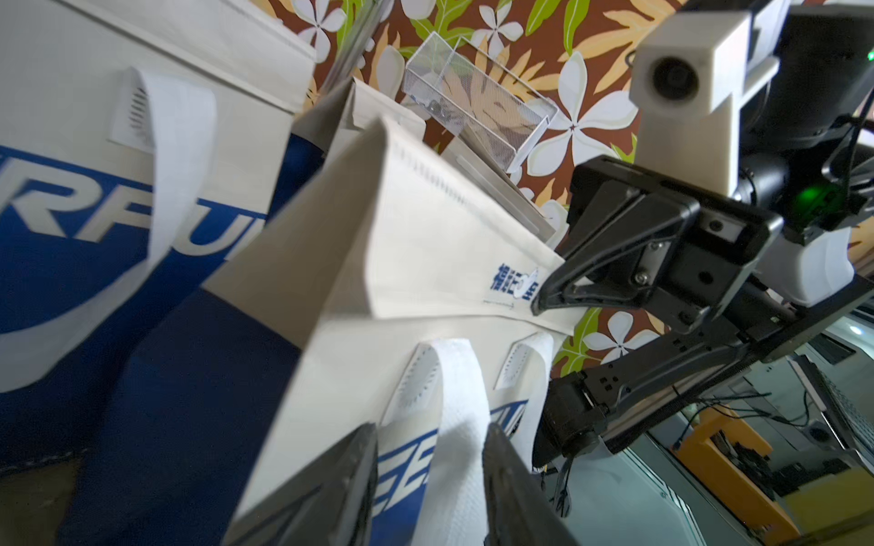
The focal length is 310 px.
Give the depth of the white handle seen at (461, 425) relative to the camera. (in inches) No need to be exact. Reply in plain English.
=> I'd estimate 4 in.
